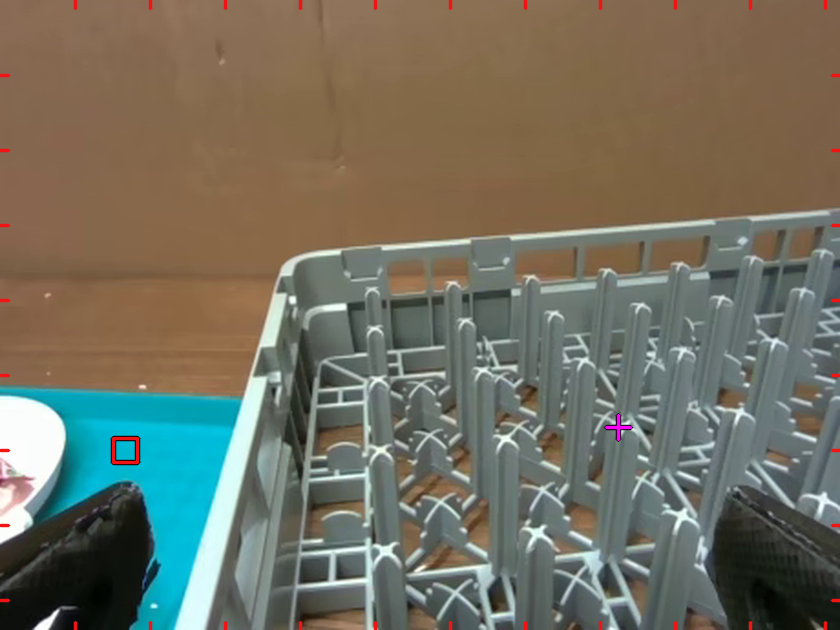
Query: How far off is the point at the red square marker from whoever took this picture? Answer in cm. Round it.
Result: Close to 39 cm.
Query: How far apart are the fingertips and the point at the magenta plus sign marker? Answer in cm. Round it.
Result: 18 cm from the fingertips.
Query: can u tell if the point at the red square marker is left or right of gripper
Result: That's left.
